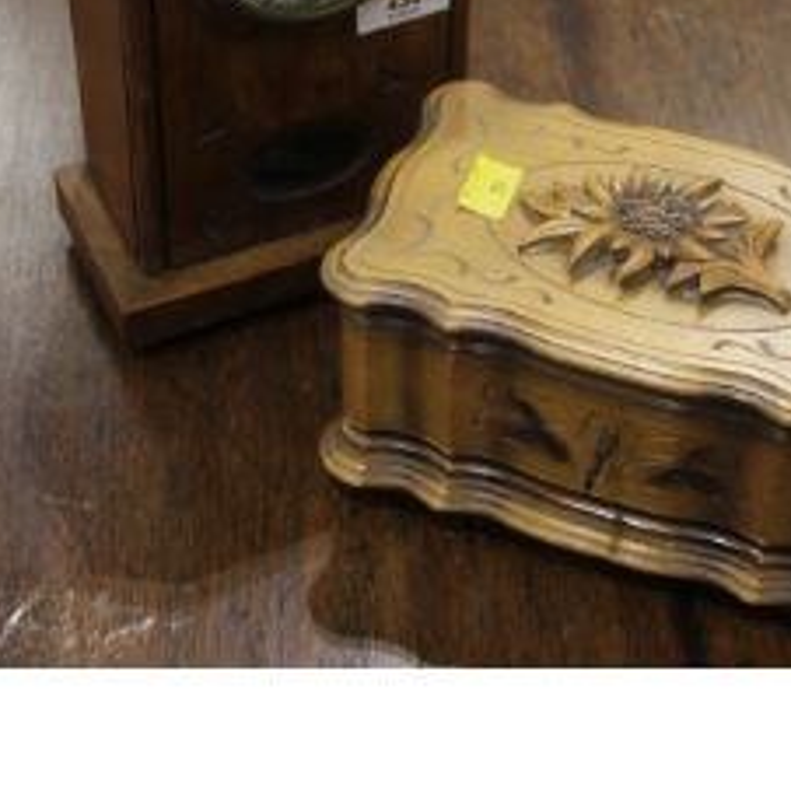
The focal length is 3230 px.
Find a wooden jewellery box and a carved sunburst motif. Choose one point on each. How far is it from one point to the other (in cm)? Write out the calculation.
Wooden jewellery box: at (652, 355), depth ≈ 91.5 cm
Carved sunburst motif: at (659, 236), depth ≈ 94.4 cm
Offset across the image ≈ 3.3 cm
Depth offset = 94.4 - 91.5 = 2.9 cm
Distance = √(offset across the image² + depth offset²) = √(3.3² + 2.9²) = 4.4 cm
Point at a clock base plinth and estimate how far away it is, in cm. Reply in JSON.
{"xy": [180, 285], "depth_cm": 103.3}
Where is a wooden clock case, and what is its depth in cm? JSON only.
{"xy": [159, 36], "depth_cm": 96.7}
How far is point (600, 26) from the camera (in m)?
1.197
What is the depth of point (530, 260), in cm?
94.0
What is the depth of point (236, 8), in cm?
96.5
